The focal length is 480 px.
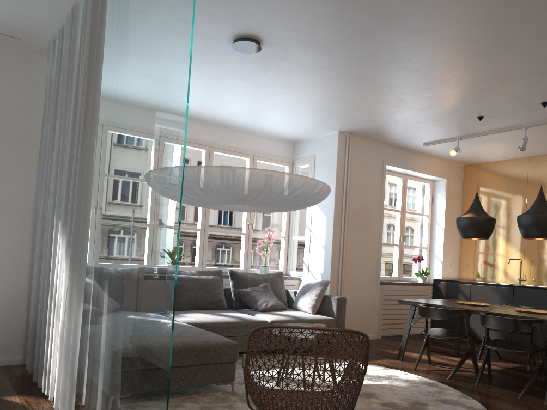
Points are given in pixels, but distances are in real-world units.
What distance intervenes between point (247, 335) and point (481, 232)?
275cm

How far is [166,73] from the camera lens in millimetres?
2252

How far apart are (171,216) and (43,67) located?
313 centimetres

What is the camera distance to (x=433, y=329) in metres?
5.08

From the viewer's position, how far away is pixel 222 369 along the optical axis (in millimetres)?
3530

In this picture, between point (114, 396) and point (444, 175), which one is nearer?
point (114, 396)

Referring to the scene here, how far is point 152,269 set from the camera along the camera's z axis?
7.11 ft

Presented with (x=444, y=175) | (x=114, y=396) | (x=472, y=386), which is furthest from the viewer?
(x=444, y=175)

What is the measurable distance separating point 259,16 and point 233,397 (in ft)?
9.15

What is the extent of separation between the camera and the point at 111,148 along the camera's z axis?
2.86 metres

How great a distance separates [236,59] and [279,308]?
2.85m

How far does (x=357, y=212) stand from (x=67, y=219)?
425 centimetres

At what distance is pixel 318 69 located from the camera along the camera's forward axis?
4471 millimetres

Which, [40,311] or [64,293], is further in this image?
[40,311]

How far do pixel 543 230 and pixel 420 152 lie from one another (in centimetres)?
295

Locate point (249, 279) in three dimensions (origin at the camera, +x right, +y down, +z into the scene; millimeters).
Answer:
(-293, 915, 5899)

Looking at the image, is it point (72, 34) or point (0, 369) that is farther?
point (0, 369)

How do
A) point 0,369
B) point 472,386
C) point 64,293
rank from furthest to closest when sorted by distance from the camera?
point 472,386 > point 0,369 > point 64,293

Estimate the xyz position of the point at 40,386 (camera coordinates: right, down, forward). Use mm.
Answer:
(-1641, 1276, 3302)

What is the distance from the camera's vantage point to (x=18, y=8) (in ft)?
12.0

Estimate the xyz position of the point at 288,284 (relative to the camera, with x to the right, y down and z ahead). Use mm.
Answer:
(209, 1107, 6643)

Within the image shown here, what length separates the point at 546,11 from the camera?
3.28 meters

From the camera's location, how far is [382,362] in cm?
510
